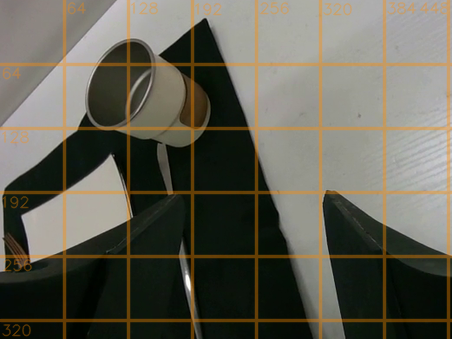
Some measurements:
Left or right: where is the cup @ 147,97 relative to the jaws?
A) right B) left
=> B
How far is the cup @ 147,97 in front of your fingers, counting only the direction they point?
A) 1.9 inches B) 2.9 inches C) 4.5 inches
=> C
